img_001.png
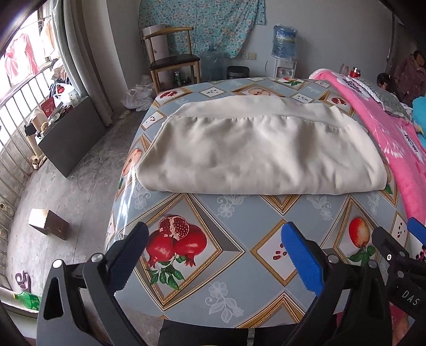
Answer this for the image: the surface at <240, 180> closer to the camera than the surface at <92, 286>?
No.
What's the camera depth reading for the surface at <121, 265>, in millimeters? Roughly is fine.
68 mm.
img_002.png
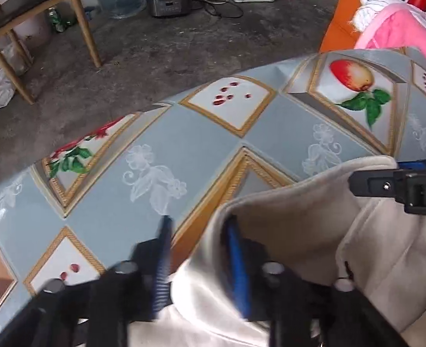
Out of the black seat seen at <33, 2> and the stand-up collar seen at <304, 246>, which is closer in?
The stand-up collar.
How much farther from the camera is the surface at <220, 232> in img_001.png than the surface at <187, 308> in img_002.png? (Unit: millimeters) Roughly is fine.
79 mm.
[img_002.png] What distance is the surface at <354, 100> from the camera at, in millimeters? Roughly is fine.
192 mm.
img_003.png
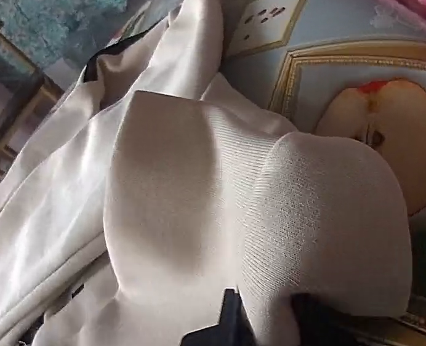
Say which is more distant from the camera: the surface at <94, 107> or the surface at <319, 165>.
The surface at <94, 107>.
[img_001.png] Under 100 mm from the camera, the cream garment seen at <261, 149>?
No.
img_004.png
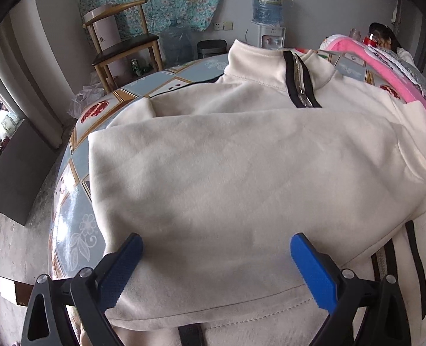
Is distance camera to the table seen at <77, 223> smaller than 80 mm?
No.
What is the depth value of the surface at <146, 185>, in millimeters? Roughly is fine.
121 mm.
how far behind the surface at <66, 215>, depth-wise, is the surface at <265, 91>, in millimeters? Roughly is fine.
55 mm.
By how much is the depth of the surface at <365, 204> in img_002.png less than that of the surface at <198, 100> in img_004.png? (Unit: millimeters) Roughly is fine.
62 mm.
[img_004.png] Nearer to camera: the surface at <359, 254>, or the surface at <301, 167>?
The surface at <359, 254>.
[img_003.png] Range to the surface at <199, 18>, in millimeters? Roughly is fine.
245 mm.
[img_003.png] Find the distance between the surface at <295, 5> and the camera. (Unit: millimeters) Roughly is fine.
206 mm.
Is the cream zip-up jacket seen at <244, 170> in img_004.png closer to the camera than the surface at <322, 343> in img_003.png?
No.
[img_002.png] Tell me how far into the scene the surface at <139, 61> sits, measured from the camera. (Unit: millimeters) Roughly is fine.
800 mm.
